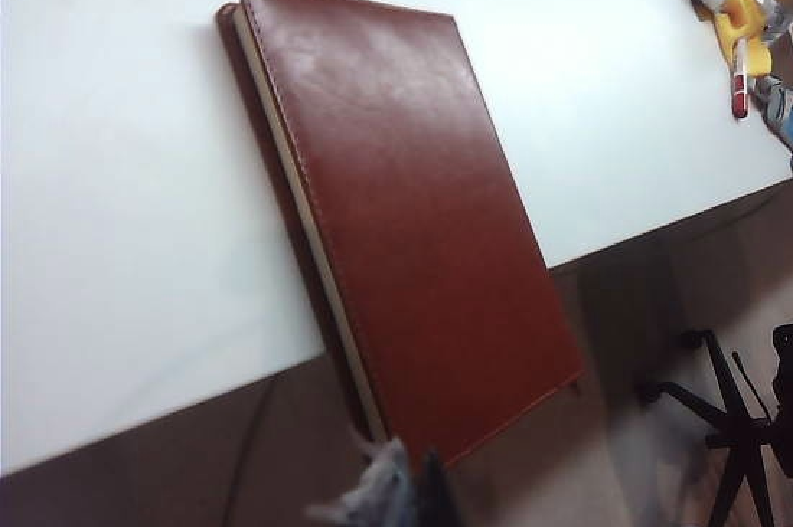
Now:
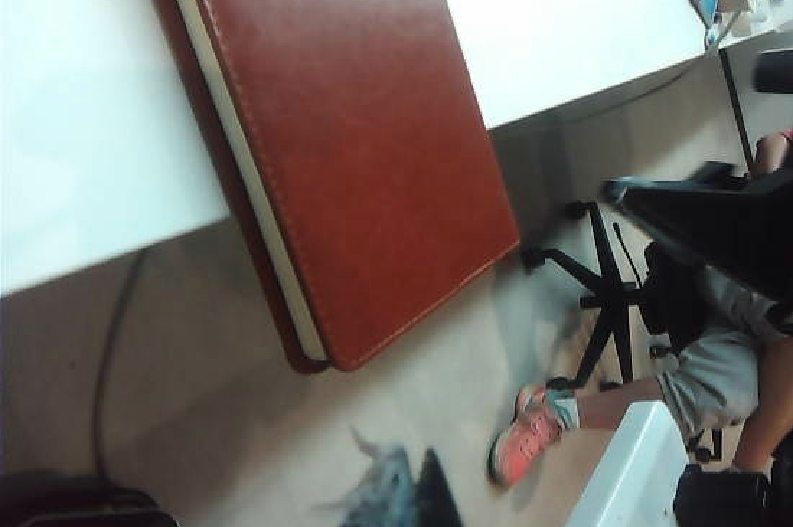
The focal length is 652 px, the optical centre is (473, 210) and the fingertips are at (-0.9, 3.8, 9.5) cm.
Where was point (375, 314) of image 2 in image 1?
[443, 436]
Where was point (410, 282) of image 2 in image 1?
[474, 407]
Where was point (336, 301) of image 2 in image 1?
[407, 421]
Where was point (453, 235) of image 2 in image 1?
[516, 364]
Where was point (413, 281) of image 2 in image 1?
[477, 406]
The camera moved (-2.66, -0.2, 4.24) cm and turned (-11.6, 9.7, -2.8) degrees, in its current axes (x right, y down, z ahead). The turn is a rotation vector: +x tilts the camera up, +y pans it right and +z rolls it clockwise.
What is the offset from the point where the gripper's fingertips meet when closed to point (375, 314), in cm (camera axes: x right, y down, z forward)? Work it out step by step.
Match in image 1: (443, 436)
Lens distortion: small
Corrected for the turn = (443, 436) rotated by (11.6, -9.7, 2.8) degrees = (327, 295)
Disparity in x = 327 - 375 = -48 px
Pixels from centre = 327 - 473 = -146 px
Depth = (focal length * move right - pixels from centre * move ahead) / disparity = (652 * (-2.66) - (-146) * 4.24) / (-48) = (-1734.32 - (-619.04)) / (-48) = -1115.28 / (-48) = 23.2 cm
Right of the camera = (x - centre x) * depth / focal length = (375 - 473) * 23.2 / 652 = -3.5 cm
Down from the camera = (y - centre y) * depth / focal length = (314 - 210) * 23.2 / 652 = 3.7 cm
Offset = (right, down, depth) - fingertips = (-3.5, 3.7, 23.2) - (-0.9, 3.8, 9.5) = (-2.6, -0.1, 13.7) cm
Would closing now pinch that exact spot? no
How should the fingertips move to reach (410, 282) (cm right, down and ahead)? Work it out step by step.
Match in image 1: (474, 407)
Lens distortion: small
Corrected for the turn = (474, 407) rotated by (11.6, -9.7, 2.8) degrees = (358, 268)
Disparity in x = 358 - 410 = -52 px
Pixels from centre = 358 - 473 = -115 px
Depth = (focal length * move right - pixels from centre * move ahead) / disparity = (652 * (-2.66) - (-115) * 4.24) / (-52) = (-1734.32 - (-487.6)) / (-52) = -1246.72 / (-52) = 24.0 cm
Right of the camera = (x - centre x) * depth / focal length = (410 - 473) * 24.0 / 652 = -2.3 cm
Down from the camera = (y - centre y) * depth / focal length = (282 - 210) * 24.0 / 652 = 2.7 cm
Offset = (right, down, depth) - fingertips = (-2.3, 2.7, 24.0) - (-0.9, 3.8, 9.5) = (-1.4, -1.1, 14.5) cm
Would closing now pinch that exact spot? no
